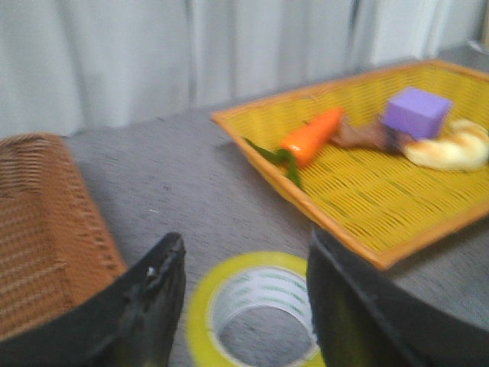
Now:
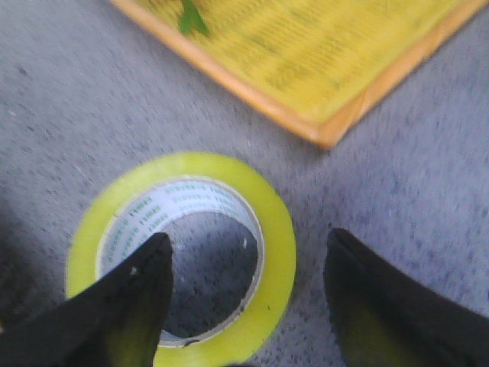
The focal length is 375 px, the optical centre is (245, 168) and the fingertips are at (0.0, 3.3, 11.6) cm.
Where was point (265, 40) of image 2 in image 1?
[339, 205]
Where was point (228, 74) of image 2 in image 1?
[321, 209]
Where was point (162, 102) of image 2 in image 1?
[257, 227]
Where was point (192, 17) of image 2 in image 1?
[293, 178]
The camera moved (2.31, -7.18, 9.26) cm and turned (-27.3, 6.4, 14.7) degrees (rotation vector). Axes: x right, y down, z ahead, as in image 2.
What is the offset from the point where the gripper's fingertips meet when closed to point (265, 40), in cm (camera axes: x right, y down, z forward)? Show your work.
Same point in image 1: (339, 205)
Lens distortion: small
Corrected for the turn = (339, 205) rotated by (27.3, -6.4, -14.7) degrees = (284, 0)
Disparity in y = 0 − 40 = -40 px
Pixels from centre = 0 − 168 = -168 px
Depth = (focal length × move down − pixels from centre × move ahead) / disparity = (375 × (-7.18) − (-168) × 9.26) / (-40) = (-2692.5 − (-1555.68)) / (-40) = -1136.82 / (-40) = 28.4 cm
Right of the camera = (x − centre x) × depth / focal length = (265 − 245) × 28.4 / 375 = 1.5 cm
Down from the camera = (y − centre y) × depth / focal length = (40 − 168) × 28.4 / 375 = -9.7 cm
From the fingertips = (right, down, depth) − fingertips = (1.5, -9.7, 28.4) − (0.0, 3.3, 11.6) = (1.5, -13.0, 16.8) cm
Is that point where the fingertips would close? no
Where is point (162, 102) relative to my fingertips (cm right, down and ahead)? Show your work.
Same point in image 1: (257, 227)
Lens distortion: small
Corrected for the turn = (257, 227) rotated by (27.3, -6.4, -14.7) degrees = (206, 46)
Disparity in y = 46 − 102 = -56 px
Pixels from centre = 46 − 168 = -122 px
Depth = (focal length × move down − pixels from centre × move ahead) / disparity = (375 × (-7.18) − (-122) × 9.26) / (-56) = (-2692.5 − (-1129.72)) / (-56) = -1562.78 / (-56) = 27.9 cm
Right of the camera = (x − centre x) × depth / focal length = (162 − 245) × 27.9 / 375 = -6.2 cm
Down from the camera = (y − centre y) × depth / focal length = (102 − 168) × 27.9 / 375 = -4.9 cm
From the fingertips = (right, down, depth) − fingertips = (-6.2, -4.9, 27.9) − (0.0, 3.3, 11.6) = (-6.2, -8.2, 16.3) cm
Is that point where the fingertips would close? no
